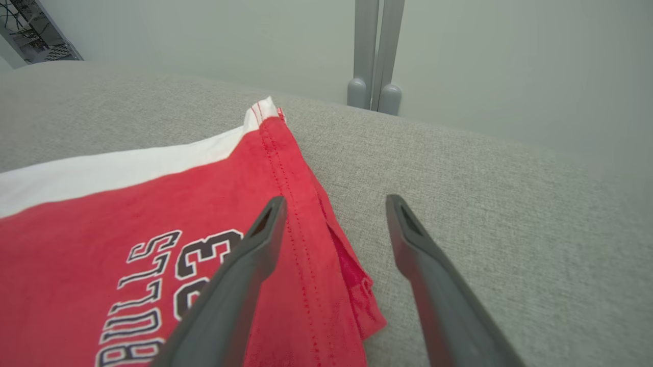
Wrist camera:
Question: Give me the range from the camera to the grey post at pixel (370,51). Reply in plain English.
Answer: The depth of the grey post at pixel (370,51) is 17.8 inches.

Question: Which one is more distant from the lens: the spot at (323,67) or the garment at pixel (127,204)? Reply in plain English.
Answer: In terms of distance to the camera, between the spot at (323,67) and the garment at pixel (127,204) the larger belongs to the spot at (323,67).

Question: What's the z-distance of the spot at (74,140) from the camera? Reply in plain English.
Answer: The spot at (74,140) has a depth from the camera of 8.0 inches.

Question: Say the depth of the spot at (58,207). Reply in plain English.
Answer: The z-distance from the camera to the spot at (58,207) is 5.5 inches.

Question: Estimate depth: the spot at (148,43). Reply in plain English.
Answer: The picture puts the spot at (148,43) at a depth of 25.3 inches.

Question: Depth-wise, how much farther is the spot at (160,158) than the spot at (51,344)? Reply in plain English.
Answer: In this image, the spot at (160,158) is behind the spot at (51,344) by roughly 2.8 inches.

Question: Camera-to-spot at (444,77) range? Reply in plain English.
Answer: The spot at (444,77) has a depth from the camera of 17.1 inches.

